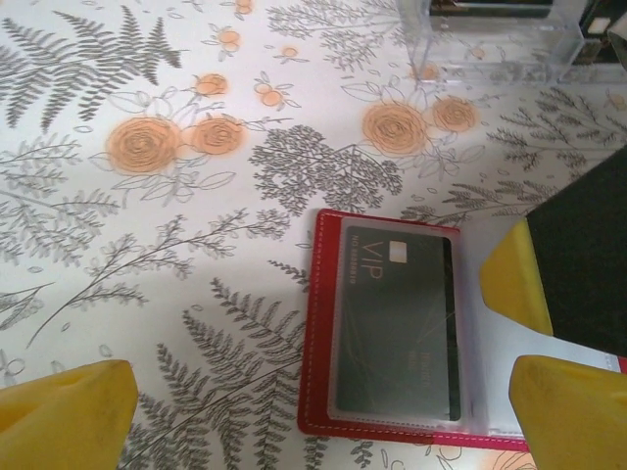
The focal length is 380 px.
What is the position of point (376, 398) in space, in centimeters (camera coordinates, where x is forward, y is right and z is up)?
(16.1, 2.5, -6.9)

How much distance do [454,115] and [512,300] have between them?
0.157 m

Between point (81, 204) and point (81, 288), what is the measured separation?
4.6 centimetres

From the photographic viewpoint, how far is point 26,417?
65 millimetres

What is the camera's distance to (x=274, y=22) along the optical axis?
26.4 centimetres

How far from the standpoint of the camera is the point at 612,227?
9.7 cm

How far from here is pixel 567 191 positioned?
0.347 feet

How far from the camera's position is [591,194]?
10.1 cm

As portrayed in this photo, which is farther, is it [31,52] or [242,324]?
[31,52]

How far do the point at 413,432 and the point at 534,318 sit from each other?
7.8 centimetres

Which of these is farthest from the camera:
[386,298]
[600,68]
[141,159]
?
[600,68]

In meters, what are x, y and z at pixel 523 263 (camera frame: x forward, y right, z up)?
(0.113, 0.062, -0.008)

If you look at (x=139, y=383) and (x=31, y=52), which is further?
(x=31, y=52)

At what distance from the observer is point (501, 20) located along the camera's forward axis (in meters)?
0.262

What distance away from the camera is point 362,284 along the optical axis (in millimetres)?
180

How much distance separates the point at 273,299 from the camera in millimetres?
183

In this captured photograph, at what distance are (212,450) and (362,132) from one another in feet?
0.597
